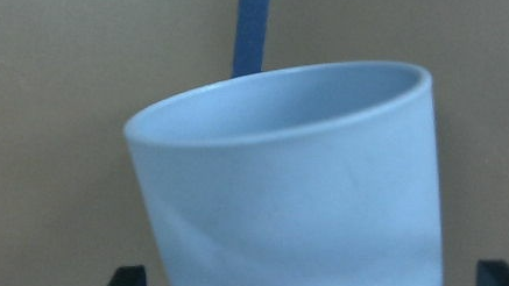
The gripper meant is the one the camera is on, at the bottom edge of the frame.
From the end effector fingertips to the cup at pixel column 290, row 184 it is 4.0 cm.
